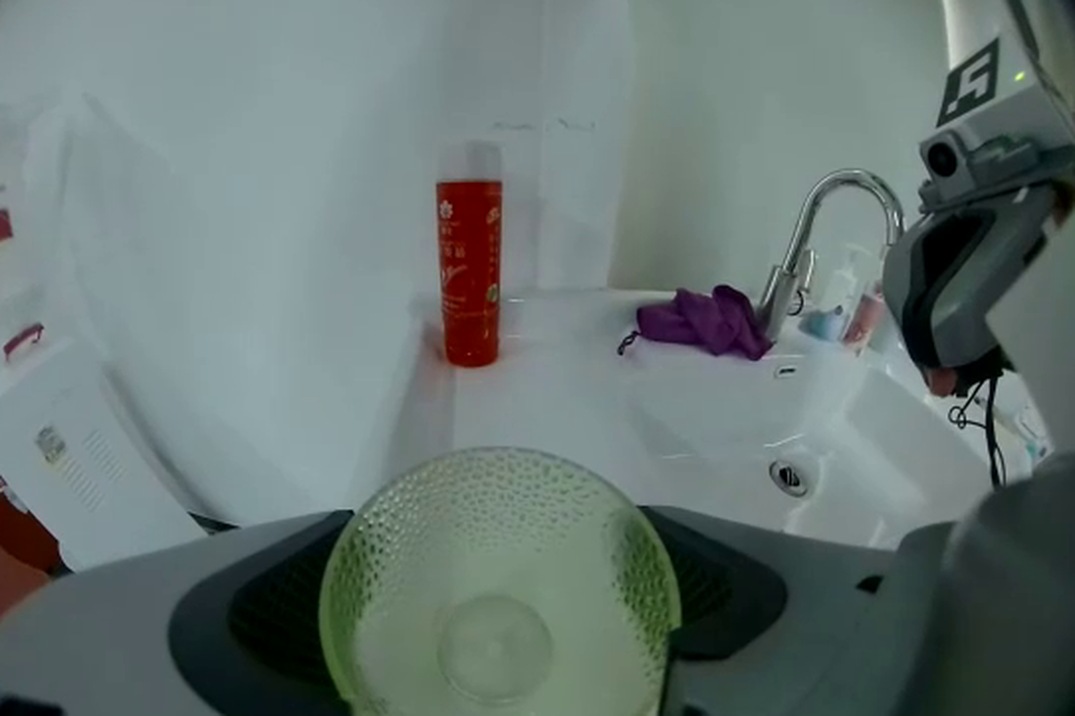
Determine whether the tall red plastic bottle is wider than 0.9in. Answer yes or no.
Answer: yes
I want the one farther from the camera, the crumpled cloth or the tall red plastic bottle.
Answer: the crumpled cloth
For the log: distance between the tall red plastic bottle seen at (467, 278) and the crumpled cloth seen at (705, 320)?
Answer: approx. 11.5in
